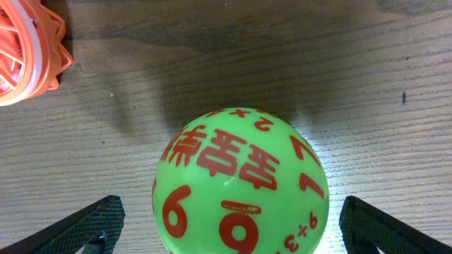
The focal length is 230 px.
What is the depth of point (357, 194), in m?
0.129
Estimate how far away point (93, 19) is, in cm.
10.3
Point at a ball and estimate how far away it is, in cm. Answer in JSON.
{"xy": [241, 197], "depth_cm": 6.1}
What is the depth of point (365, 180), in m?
0.126
